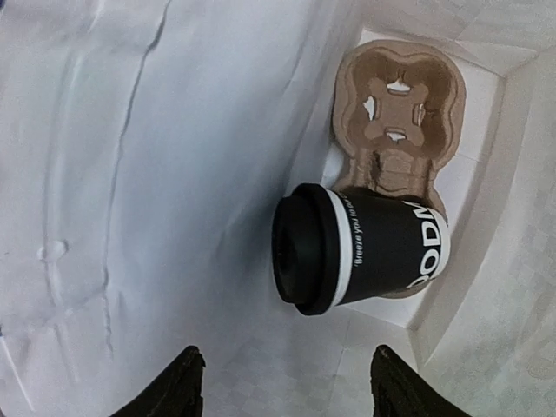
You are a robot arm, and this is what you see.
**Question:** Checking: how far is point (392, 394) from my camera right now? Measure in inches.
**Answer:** Point (392, 394) sits about 2.8 inches away.

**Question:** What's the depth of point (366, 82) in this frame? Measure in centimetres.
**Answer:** Somewhere near 20.6 centimetres.

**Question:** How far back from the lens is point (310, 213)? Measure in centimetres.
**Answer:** About 16.2 centimetres.

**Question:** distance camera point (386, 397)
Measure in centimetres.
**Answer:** The depth is 7.7 centimetres.

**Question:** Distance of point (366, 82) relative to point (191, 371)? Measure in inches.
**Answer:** approx 8.5 inches

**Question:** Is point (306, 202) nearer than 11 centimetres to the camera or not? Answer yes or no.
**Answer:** no

